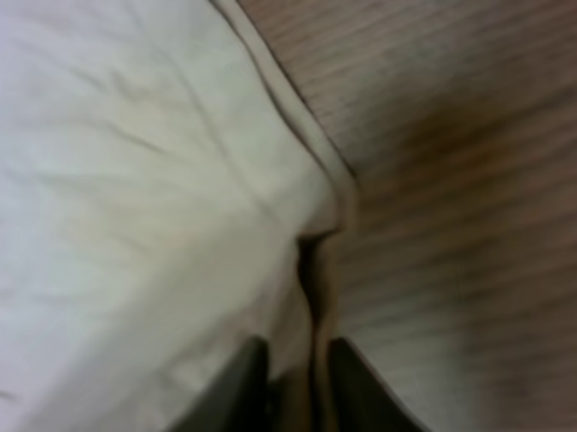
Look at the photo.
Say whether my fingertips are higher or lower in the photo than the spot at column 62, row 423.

higher

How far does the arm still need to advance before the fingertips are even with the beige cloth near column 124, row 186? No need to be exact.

4 in

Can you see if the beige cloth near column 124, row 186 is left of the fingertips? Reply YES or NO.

YES

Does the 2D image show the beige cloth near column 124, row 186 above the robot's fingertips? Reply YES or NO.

YES

